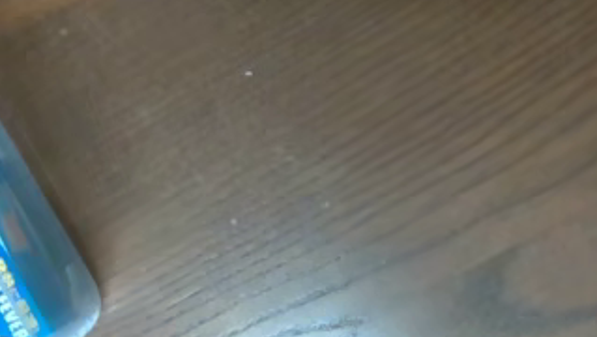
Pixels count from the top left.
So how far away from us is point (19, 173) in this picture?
about 0.257m
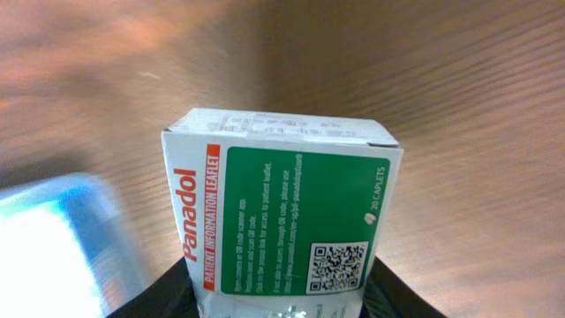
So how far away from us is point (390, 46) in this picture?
about 0.129m
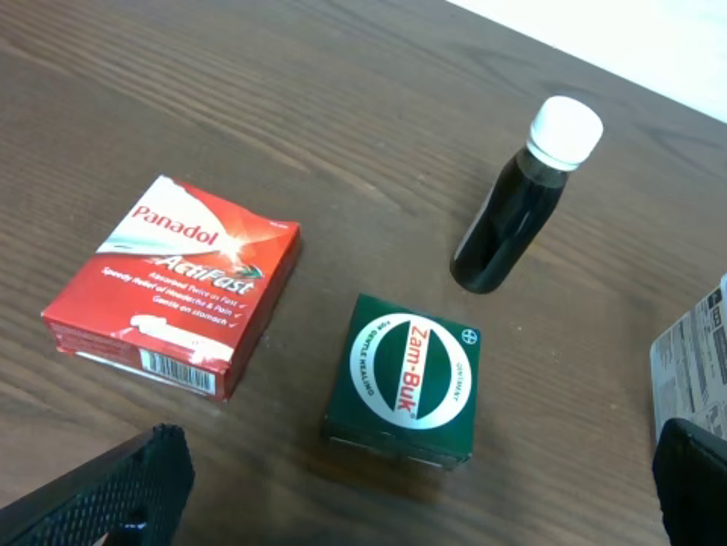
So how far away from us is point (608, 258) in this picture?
about 0.328m
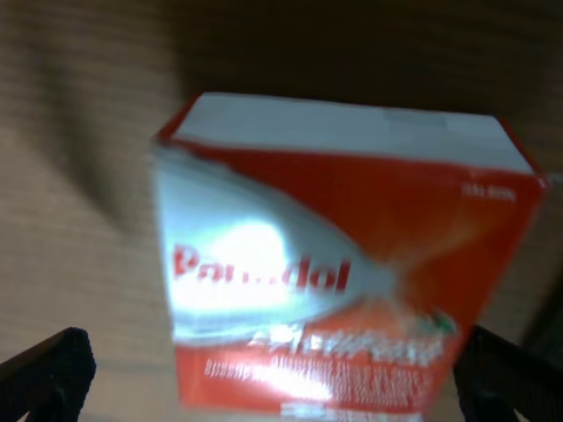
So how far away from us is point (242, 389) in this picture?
about 0.100m
